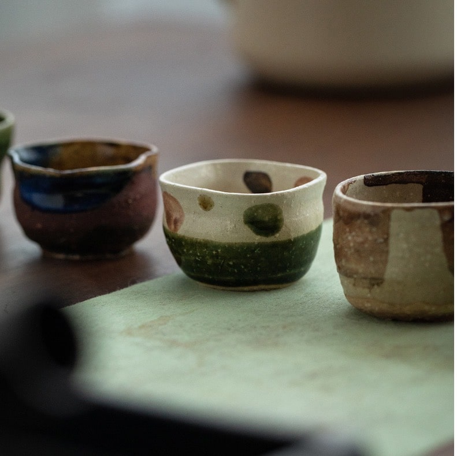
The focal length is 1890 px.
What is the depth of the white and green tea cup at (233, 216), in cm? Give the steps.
Edge pixels: (162, 223), (323, 223)
True span ≈ 6.5 cm
Span in pixels = 323 − 162 = 161 px
Depth = focal length × true span / span in pixels = 1890 × 6.5 / 161 = 76.3 cm
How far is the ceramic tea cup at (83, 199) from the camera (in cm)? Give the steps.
Edge pixels: (13, 199), (158, 199)
True span ≈ 6.3 cm
Span in pixels = 158 − 13 = 145 px
Depth = focal length × true span / span in pixels = 1890 × 6.3 / 145 = 82.1 cm
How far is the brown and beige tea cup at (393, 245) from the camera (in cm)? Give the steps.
Edge pixels: (395, 171), (395, 319)
True span ≈ 5.6 cm
Span in pixels = 319 − 171 = 148 px
Depth = focal length × true span / span in pixels = 1890 × 5.6 / 148 = 71.5 cm
